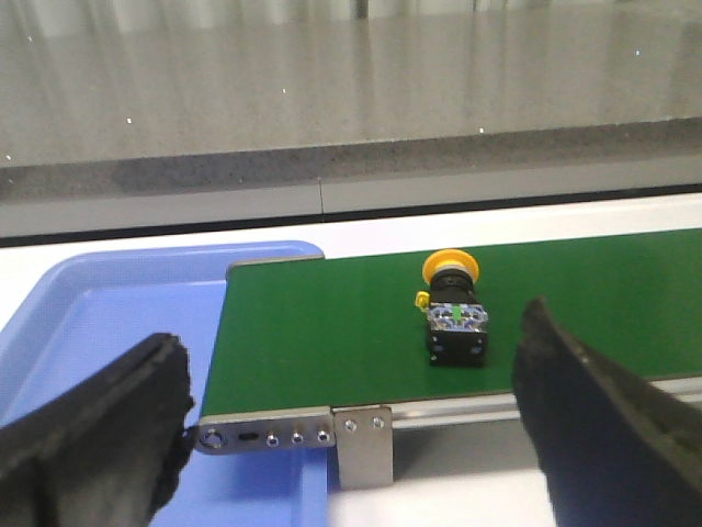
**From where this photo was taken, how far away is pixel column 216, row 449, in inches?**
~11.5 inches.

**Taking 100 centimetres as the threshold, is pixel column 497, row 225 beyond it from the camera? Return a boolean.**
False

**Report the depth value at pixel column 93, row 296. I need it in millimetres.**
~487 millimetres.

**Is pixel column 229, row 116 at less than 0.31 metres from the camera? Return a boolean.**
False

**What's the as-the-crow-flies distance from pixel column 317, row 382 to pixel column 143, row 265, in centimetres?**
~25.5 centimetres.

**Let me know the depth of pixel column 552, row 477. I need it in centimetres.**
~9.8 centimetres.

